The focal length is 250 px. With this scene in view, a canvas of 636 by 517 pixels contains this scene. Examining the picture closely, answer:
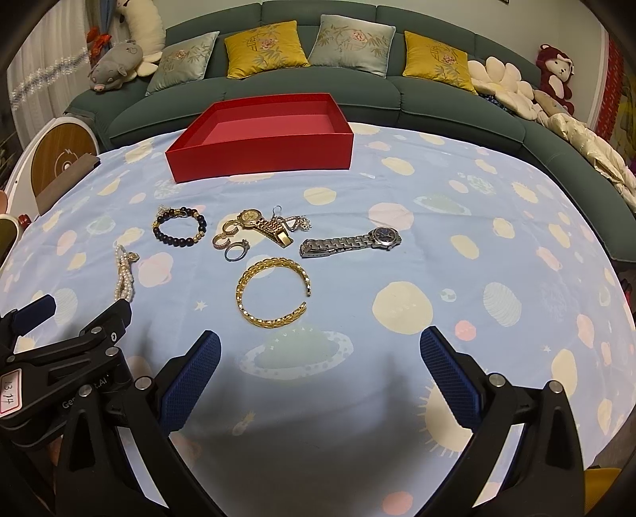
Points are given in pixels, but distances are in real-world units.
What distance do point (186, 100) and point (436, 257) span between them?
1.115 m

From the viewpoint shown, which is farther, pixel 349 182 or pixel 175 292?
pixel 349 182

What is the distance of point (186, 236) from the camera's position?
222 mm

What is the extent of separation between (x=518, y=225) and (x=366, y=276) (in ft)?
0.788

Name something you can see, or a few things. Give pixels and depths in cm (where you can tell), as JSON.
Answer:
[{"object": "silver watch", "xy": [351, 240], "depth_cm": 21.7}, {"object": "red box", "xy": [258, 152], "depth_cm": 26.9}, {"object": "gold cuff", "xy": [273, 292], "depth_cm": 18.4}, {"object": "gold watch", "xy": [261, 224], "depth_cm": 22.8}, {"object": "silver ring", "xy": [236, 250]}]

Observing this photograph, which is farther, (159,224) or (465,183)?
(465,183)

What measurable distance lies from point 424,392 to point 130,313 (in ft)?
0.667

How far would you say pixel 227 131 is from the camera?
39.1 centimetres

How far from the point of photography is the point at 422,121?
0.805 m

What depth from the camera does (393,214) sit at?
24.4cm

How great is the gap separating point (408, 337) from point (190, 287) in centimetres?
17.5

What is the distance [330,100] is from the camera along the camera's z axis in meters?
0.385

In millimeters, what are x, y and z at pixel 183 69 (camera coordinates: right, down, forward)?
(-733, -1026, 882)

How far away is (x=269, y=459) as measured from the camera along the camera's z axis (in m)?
0.106

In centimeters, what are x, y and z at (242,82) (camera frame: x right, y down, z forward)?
(-33.4, -77.2, 83.3)

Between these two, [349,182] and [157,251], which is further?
[349,182]

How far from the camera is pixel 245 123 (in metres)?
0.413

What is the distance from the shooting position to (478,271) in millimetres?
197
